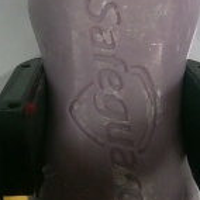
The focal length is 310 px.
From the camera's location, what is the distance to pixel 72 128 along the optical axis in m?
0.083

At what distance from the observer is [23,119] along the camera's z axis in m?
0.072

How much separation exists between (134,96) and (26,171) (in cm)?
3.4

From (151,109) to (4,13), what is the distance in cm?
10.8

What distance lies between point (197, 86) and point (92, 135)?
0.104 ft

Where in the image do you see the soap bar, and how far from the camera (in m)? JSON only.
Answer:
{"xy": [116, 93], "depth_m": 0.081}

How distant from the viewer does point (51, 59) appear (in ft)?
0.278

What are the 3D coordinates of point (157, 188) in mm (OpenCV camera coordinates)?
(15, 23, 84)

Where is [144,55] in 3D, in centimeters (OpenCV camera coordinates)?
(1.2, -1.2, 8.1)

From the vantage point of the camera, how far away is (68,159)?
0.084 metres

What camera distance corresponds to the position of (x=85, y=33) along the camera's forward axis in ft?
0.262

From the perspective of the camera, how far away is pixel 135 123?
8.2 cm

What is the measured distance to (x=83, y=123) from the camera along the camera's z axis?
8.2 cm

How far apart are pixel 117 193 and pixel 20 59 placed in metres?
0.101

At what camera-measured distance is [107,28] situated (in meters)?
0.080
